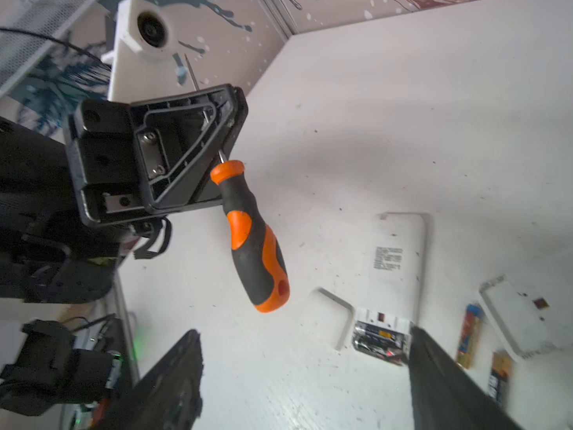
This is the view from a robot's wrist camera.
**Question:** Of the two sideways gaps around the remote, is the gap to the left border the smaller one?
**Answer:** no

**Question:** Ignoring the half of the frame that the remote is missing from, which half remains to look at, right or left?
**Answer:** right

